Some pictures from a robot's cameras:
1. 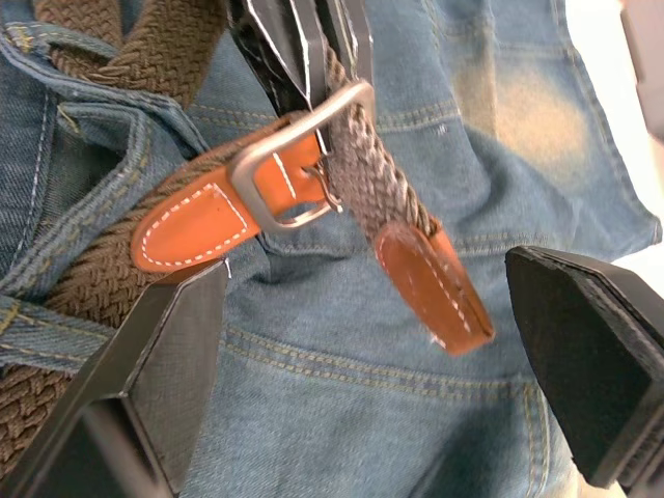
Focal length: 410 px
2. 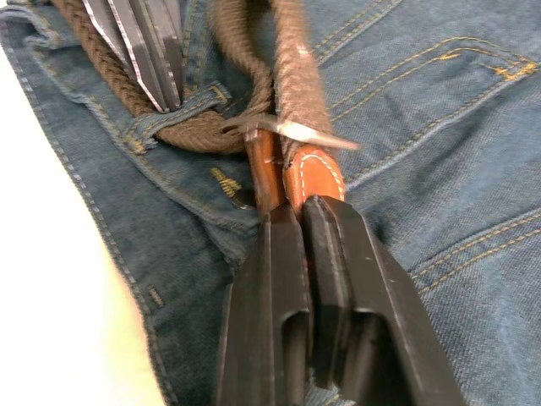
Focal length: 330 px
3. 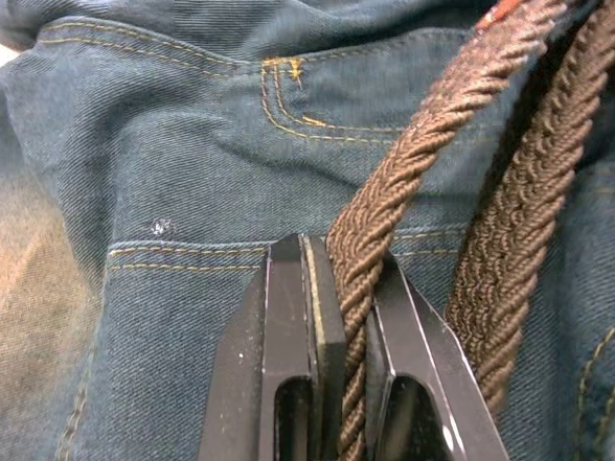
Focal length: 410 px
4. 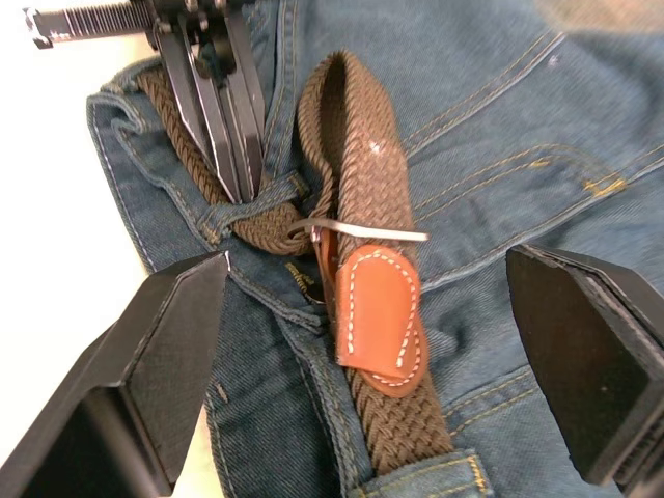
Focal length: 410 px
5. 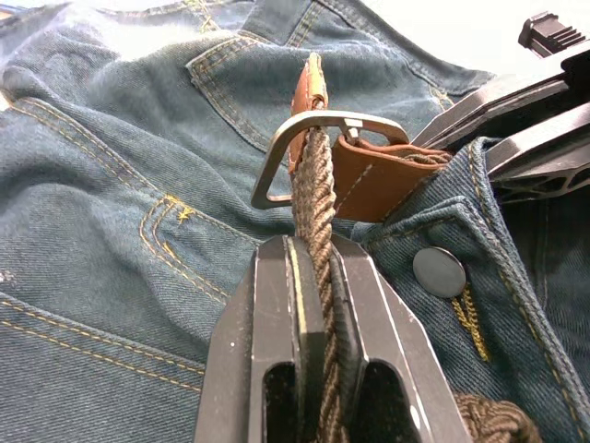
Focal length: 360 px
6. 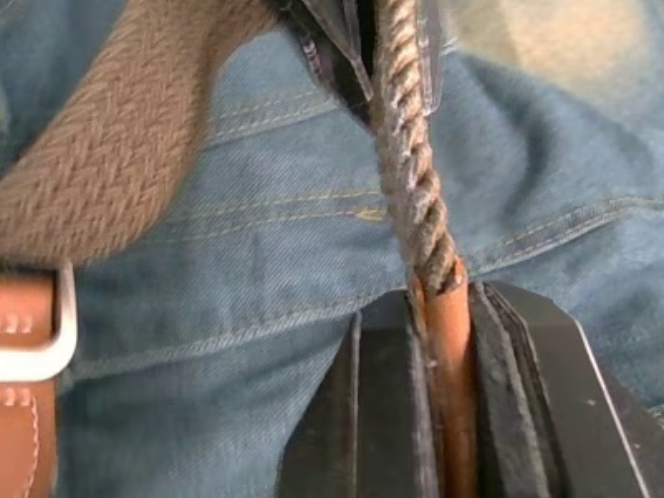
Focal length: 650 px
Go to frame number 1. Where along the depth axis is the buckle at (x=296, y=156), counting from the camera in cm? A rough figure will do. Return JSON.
{"value_cm": 11}
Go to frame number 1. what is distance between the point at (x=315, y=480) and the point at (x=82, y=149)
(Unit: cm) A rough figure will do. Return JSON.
{"value_cm": 14}
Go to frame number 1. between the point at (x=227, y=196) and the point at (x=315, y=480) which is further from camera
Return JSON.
{"value": "point at (x=315, y=480)"}
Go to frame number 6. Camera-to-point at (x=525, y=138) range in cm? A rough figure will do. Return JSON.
{"value_cm": 26}
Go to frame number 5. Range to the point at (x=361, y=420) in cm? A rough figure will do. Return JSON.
{"value_cm": 6}
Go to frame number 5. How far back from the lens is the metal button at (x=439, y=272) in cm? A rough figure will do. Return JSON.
{"value_cm": 10}
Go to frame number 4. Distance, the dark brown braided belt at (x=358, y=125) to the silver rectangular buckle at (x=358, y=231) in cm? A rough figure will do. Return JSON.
{"value_cm": 5}
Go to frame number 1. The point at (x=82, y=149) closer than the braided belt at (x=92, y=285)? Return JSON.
{"value": false}
